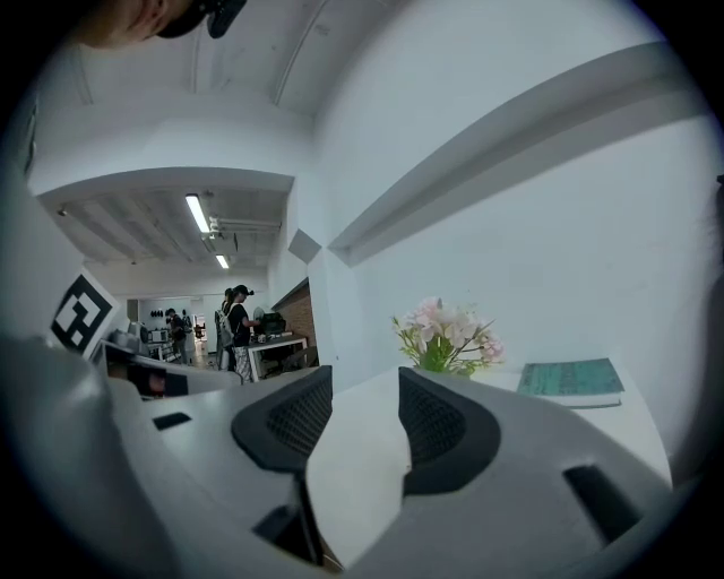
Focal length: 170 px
Question: Determine the distance from point 465,296 to point 225,285. I need it in centimeters. No need to be exact.
Answer: 644 centimetres

Question: What margin of depth does point 433,270 have over the flowers at 447,334 (centimeters)? No need to be exact.
Answer: 44 centimetres

Question: Depth estimate for point 488,321, please. I need it in centimeters. No need to be exact.
Answer: 49 centimetres

